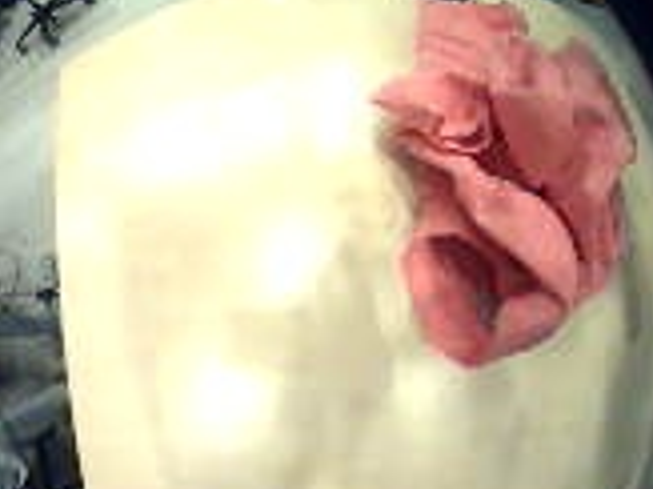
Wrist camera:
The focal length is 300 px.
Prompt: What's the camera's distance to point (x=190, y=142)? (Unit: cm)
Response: 26.3cm, roughly.

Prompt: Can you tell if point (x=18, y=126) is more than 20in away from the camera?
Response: yes

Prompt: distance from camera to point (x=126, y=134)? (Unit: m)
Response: 0.266m from the camera.

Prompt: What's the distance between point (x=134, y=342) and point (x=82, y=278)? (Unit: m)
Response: They're about 0.094m apart.

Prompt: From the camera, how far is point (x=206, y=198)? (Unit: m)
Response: The depth is 0.250m.

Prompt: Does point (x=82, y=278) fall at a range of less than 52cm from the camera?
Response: yes

